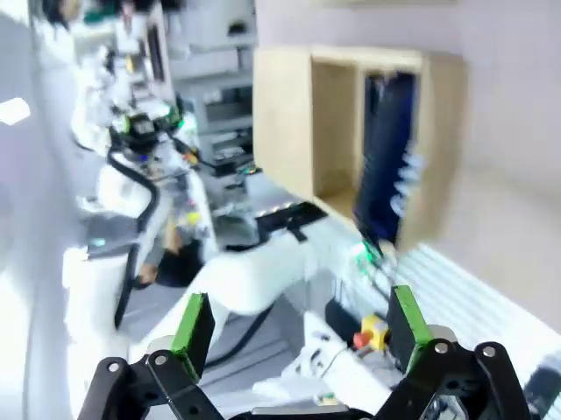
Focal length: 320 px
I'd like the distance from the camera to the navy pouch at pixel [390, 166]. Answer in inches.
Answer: approx. 12.7 inches
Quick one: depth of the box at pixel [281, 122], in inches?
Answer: approx. 19.7 inches
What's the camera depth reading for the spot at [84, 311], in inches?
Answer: approx. 21.8 inches
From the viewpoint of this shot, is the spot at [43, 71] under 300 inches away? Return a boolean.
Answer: true
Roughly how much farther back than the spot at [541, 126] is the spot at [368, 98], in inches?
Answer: approx. 7.5 inches
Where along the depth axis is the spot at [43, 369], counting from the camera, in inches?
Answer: approx. 73.8 inches
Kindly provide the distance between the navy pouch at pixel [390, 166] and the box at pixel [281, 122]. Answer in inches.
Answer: approx. 9.2 inches
